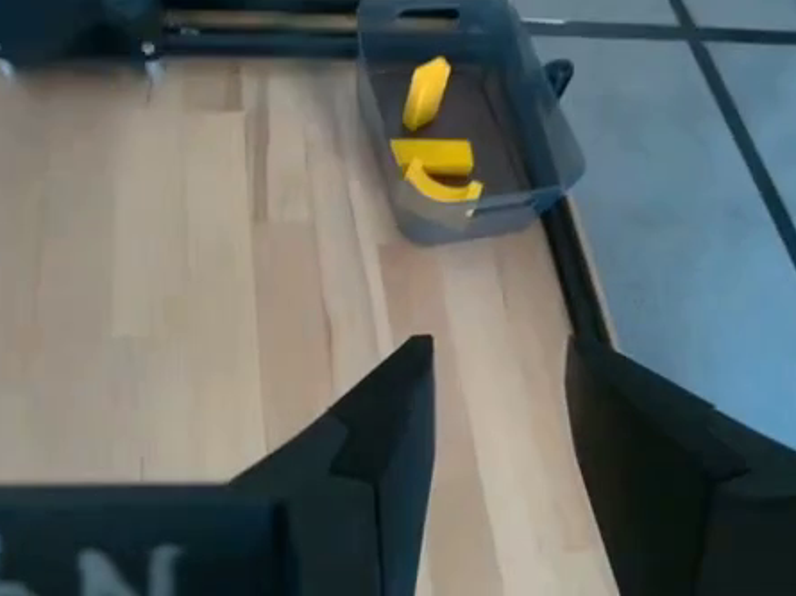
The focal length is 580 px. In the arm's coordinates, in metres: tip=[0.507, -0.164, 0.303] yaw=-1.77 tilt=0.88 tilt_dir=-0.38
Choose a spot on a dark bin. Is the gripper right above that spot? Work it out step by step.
Dark bin: pixel (530, 122)
Spot straight below the gripper: (361, 524)
Offset right in the picture ≈ 0.121 m
Offset up in the picture ≈ 0.326 m
Picture right, in the arm's axes = (cos(yaw), sin(yaw)) = (cos(-1.77), sin(-1.77)) = (-0.198, -0.980)
Picture up, in the arm's axes = (-sin(yaw), cos(yaw)) = (0.980, -0.198)
Move = offset right * picture right + offset up * picture up = 0.121 * (-0.198, -0.980) + 0.326 * (0.980, -0.198) = (0.296, -0.183) m
Target = tip + move = (0.507, -0.164) + (0.296, -0.183) = (0.803, -0.347) m
Length of the move = sqrt(0.296^2 + (-0.183)^2) = 0.348 m
Lined up (within 0.02 m)? 0.348 >= 0.02, so no
